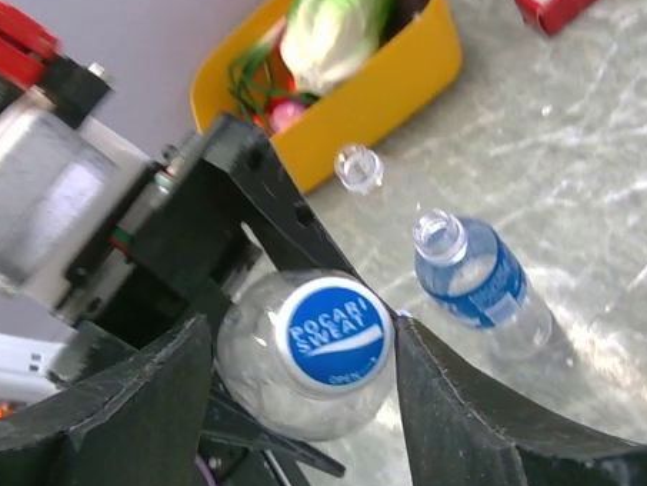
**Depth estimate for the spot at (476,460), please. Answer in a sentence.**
From the viewpoint of this photo, the spot at (476,460) is 2.6 inches away.

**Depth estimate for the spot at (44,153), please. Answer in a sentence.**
From the viewpoint of this photo, the spot at (44,153) is 5.2 inches away.

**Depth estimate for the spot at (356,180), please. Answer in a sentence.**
From the viewpoint of this photo, the spot at (356,180) is 16.0 inches away.

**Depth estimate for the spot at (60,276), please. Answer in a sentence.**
From the viewpoint of this photo, the spot at (60,276) is 7.2 inches away.

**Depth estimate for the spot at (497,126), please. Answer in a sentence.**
From the viewpoint of this photo, the spot at (497,126) is 23.5 inches away.

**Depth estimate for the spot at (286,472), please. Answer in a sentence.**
From the viewpoint of this photo, the spot at (286,472) is 22.2 inches away.

